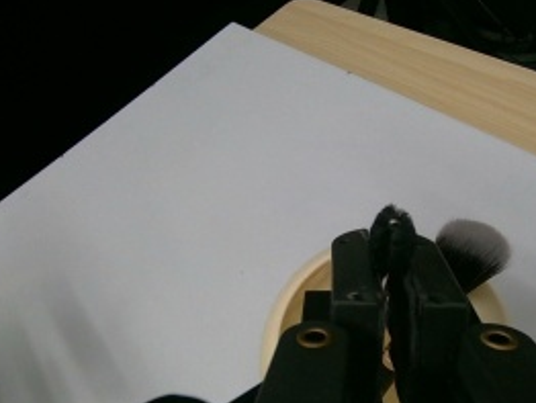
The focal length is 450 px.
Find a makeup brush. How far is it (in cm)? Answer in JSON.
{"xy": [471, 244], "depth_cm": 15.2}
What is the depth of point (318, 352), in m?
0.066
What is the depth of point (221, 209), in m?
0.368
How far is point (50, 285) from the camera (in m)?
0.377
